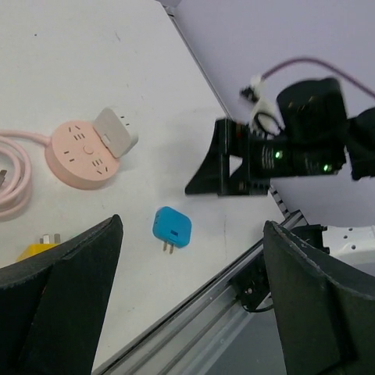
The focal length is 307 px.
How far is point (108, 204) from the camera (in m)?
0.46
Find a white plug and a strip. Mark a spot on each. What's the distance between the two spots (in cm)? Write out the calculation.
White plug: at (116, 131), depth: about 43.8 cm
Strip: at (80, 152), depth: about 42.9 cm
Difference across the image: about 5.7 cm
Depth difference = 43.8 - 42.9 = 0.9 cm
Distance = sqrt(difference across the image^2 + depth difference^2) = sqrt(5.7^2 + 0.9^2) = 5.8 cm
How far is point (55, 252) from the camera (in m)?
0.10
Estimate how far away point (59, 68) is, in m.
0.51
